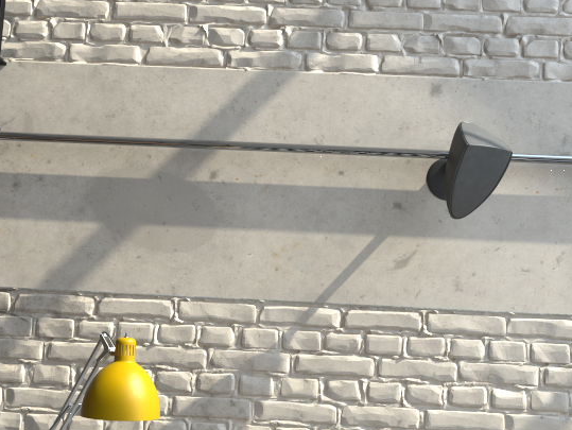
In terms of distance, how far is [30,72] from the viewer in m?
3.23

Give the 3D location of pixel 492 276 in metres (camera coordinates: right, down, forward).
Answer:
(0.68, 0.20, 3.08)

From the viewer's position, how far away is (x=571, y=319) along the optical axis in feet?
10.0

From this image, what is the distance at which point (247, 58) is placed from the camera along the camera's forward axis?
3201 millimetres

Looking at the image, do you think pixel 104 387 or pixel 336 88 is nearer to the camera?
pixel 104 387

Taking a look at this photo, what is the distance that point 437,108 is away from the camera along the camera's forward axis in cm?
315

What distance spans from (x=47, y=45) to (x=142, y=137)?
0.49m

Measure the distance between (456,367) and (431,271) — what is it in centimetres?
32

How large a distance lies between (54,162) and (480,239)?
145 cm

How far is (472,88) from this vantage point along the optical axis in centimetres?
315

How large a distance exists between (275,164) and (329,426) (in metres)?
0.88

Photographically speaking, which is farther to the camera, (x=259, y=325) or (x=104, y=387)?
(x=259, y=325)

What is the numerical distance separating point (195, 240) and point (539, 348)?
1179mm

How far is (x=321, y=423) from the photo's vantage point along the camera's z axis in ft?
10.0

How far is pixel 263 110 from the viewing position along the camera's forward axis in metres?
3.18

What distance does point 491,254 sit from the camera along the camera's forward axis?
308 cm

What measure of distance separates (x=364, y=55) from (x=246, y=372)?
1130 mm

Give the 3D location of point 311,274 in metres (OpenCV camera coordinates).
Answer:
(0.08, 0.20, 3.11)

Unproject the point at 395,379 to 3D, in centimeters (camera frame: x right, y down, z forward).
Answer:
(36, 53, 306)

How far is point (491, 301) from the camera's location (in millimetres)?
3067

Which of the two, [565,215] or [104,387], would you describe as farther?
[565,215]
